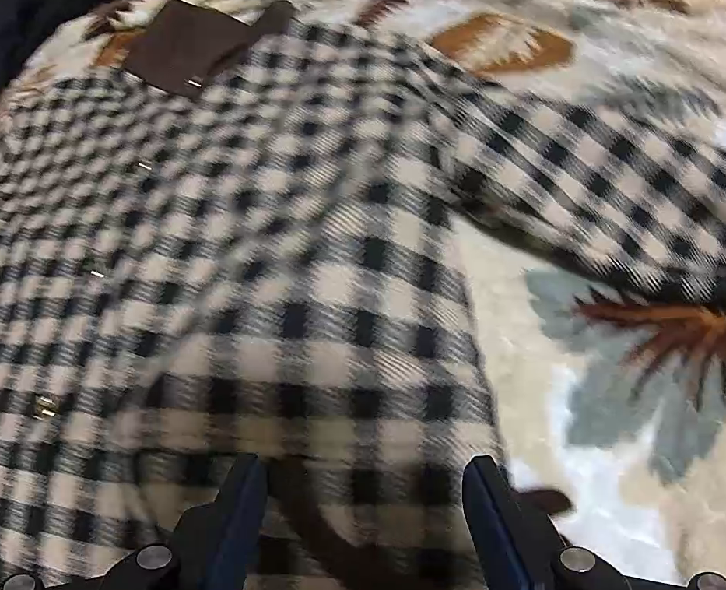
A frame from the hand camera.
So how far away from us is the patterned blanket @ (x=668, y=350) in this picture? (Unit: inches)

7.4 in, roughly.

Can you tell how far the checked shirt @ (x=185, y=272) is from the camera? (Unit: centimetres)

Looks like 21.7 cm.

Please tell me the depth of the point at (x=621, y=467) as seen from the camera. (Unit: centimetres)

Maybe 15.9 cm.

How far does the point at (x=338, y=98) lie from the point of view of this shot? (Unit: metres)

It's roughly 0.280 m from the lens.

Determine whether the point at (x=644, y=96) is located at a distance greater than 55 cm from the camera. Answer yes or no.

No.

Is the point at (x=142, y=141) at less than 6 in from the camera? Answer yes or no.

No.

